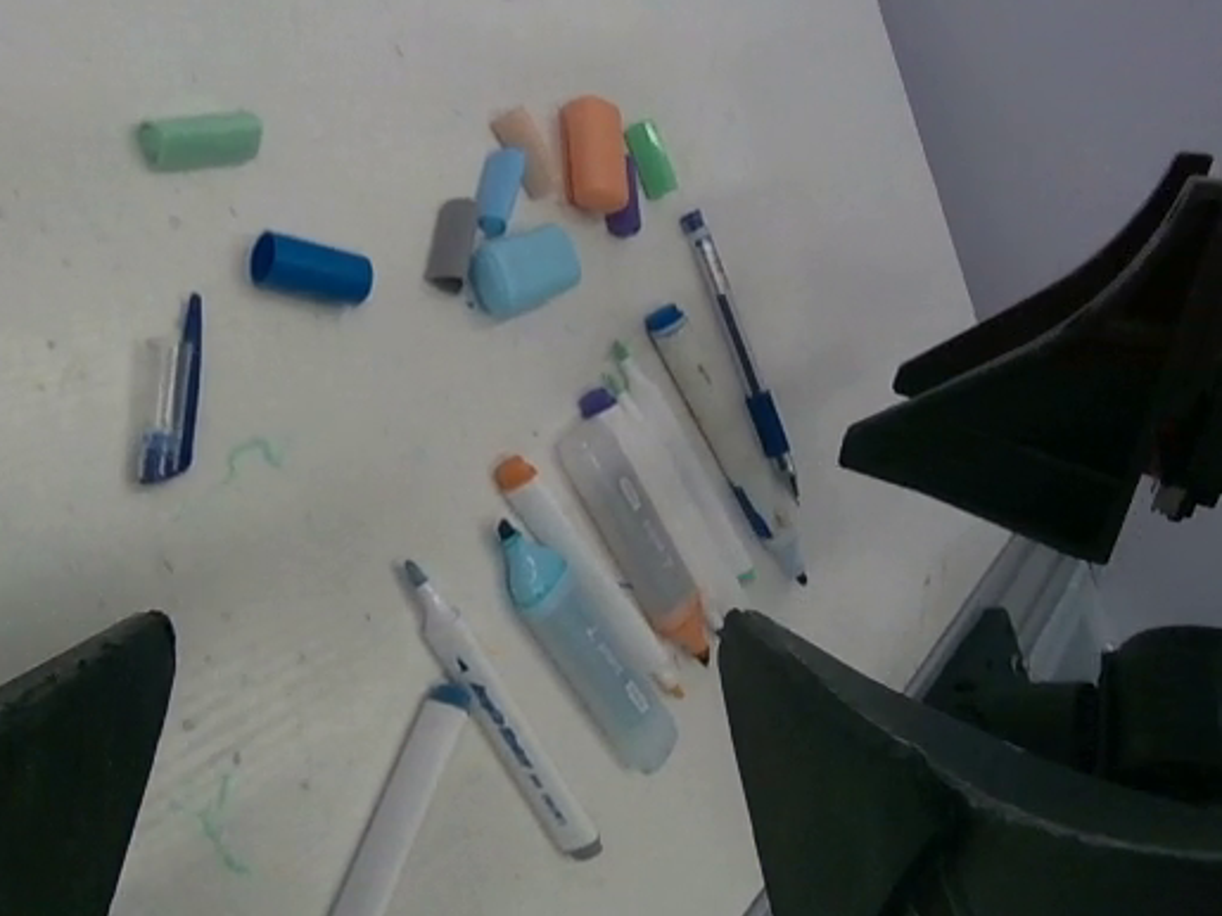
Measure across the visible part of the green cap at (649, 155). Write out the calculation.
Real size ≈ 3.2 cm
Endpoints: (637, 121), (664, 195)
Apparent size = √((664 - 637)² + (195 - 121)²) = 79 px
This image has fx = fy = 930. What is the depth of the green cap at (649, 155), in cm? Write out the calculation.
Depth = focal length · real size / apparent size = 930 · 3.2 / 79 = 37.7 cm
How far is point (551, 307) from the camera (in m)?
0.33
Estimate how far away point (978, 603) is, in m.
0.54
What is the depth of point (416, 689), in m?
0.26
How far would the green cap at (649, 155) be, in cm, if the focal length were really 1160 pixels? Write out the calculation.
Depth = focal length · real size / apparent size = 1160 · 3.2 / 79 = 47.0 cm
